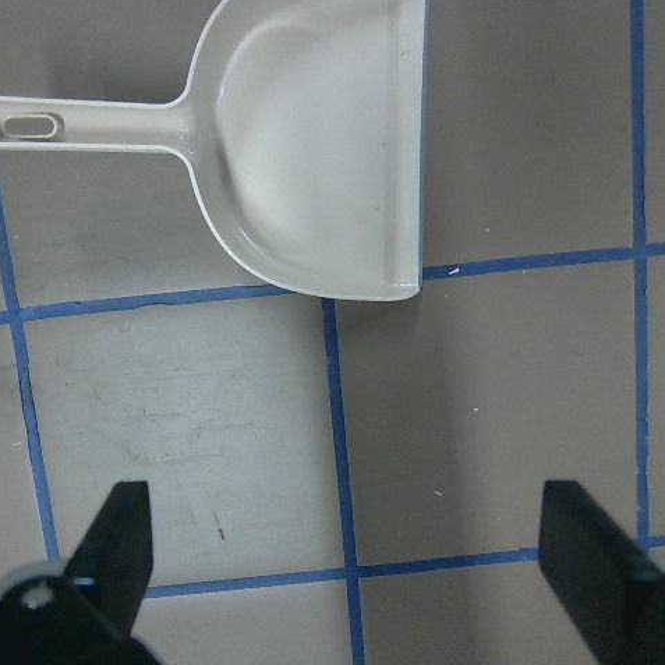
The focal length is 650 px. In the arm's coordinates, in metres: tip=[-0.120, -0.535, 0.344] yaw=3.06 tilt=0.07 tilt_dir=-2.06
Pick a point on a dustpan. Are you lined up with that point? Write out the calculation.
Dustpan: pixel (318, 151)
Going straight down, the gripper lands at: (312, 317)
Error right in the picture ≈ 0.006 m
Error up in the picture ≈ 0.123 m
Picture right, in the arm's axes = (cos(yaw), sin(yaw)) = (cos(3.06), sin(3.06)) = (-0.997, 0.082)
Picture up, in the arm's axes = (-sin(yaw), cos(yaw)) = (-0.082, -0.997)
Move = error right × picture right + error up × picture up = 0.006 × (-0.997, 0.082) + 0.123 × (-0.082, -0.997) = (-0.016, -0.122) m
Goal = tip + move = (-0.120, -0.535) + (-0.016, -0.122) = (-0.136, -0.657) m
Length of the move = √((-0.016)² + (-0.122)²) = 0.123 m
Lined up (within 0.02 m)? 0.123 ≥ 0.02, so no
